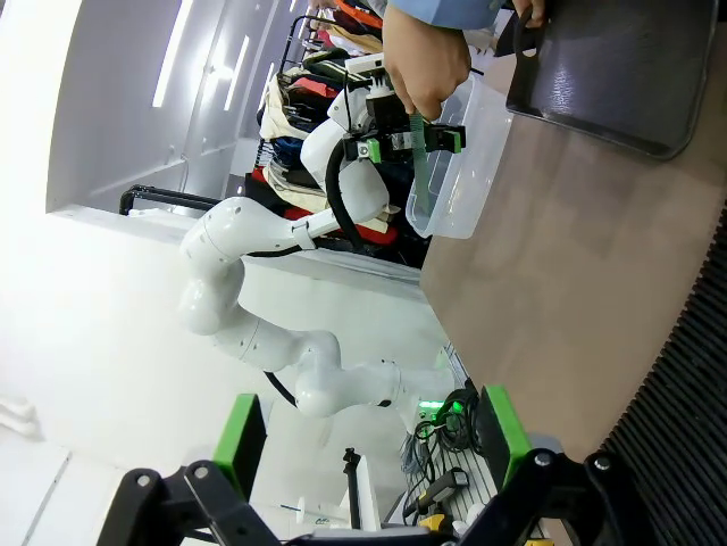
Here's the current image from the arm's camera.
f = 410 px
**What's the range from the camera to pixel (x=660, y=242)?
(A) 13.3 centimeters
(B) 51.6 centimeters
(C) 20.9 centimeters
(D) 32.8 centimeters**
D

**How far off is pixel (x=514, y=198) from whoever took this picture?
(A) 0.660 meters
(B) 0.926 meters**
A

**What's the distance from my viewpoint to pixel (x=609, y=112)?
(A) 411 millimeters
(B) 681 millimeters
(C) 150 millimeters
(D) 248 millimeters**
A

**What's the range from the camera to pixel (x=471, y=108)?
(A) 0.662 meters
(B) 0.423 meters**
A

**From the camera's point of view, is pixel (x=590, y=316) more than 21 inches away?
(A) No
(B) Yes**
A

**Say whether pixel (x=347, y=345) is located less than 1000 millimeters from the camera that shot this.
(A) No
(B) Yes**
A

